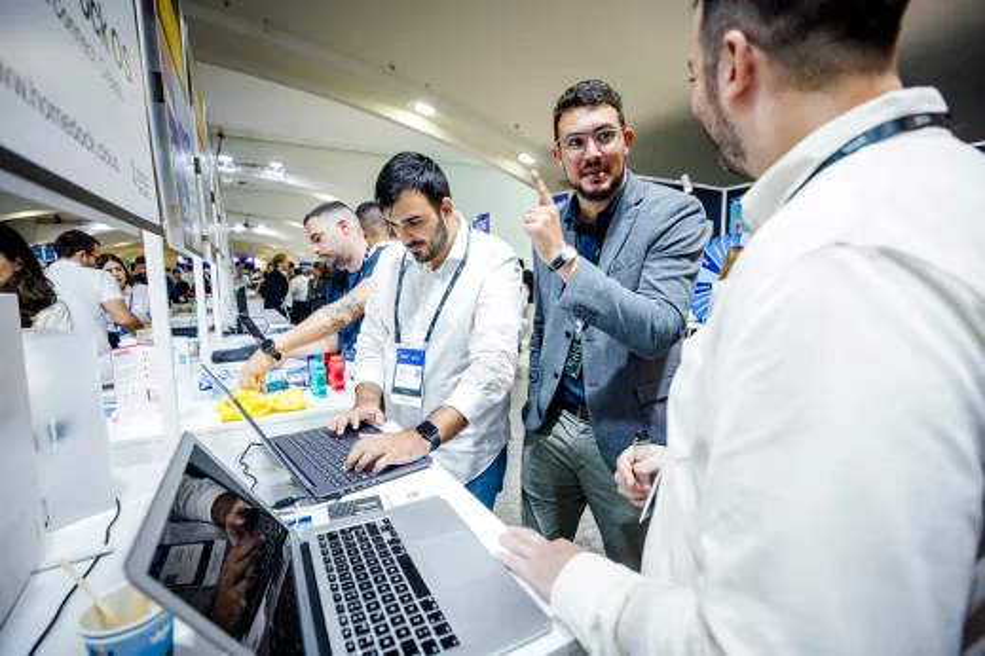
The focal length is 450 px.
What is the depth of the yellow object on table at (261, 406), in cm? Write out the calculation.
Edges: (215, 408), (304, 395)
Physical span ≈ 28.6 cm
Span in the image = √((304 - 215)² + (408 - 395)²) = 90 px
Depth = focal length × physical span / span in the image = 450 × 28.6 / 90 = 143.0 cm
